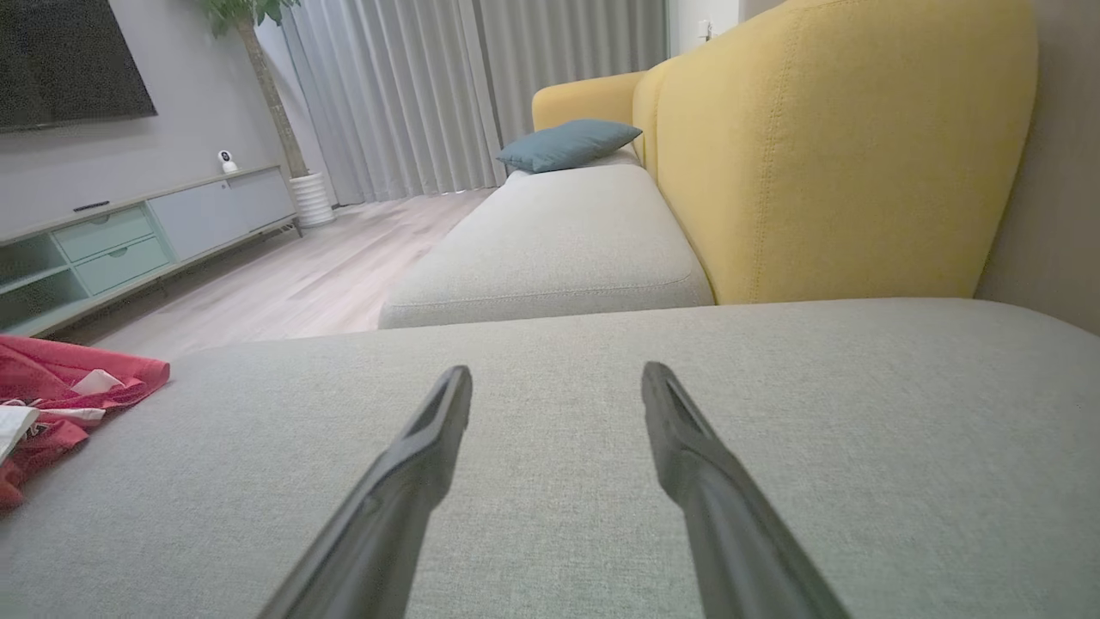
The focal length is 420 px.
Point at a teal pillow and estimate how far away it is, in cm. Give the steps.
Location: (582, 140)
Endpoints: (507, 164), (631, 126)
Span in pixels = sqrt((631 - 507)^2 + (164 - 126)^2) = 130 px
True span ≈ 53.2 cm
Distance = focal length * true span / span in pixels = 420 * 53.2 / 130 = 171.9 cm
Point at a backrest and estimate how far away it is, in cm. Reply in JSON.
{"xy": [846, 113], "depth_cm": 44.2}
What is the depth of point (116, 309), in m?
2.10
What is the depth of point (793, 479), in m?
0.24
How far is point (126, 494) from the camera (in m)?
0.32
